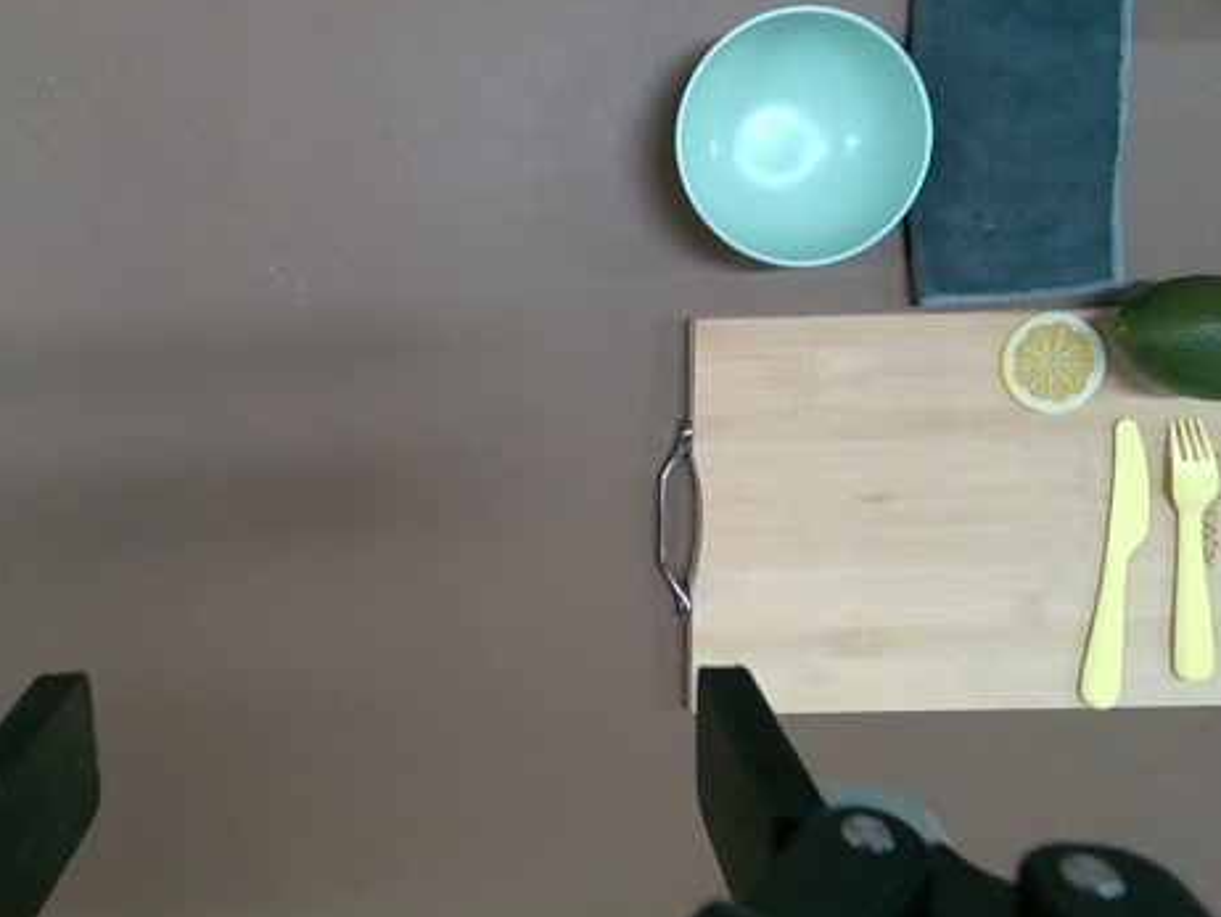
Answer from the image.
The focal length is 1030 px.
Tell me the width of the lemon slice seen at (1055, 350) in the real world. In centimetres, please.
5.9cm
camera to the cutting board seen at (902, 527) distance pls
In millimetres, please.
592mm
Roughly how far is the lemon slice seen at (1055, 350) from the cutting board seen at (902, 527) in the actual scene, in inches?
5.2in
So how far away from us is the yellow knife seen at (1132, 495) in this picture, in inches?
23.1in
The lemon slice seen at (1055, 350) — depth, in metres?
0.577m
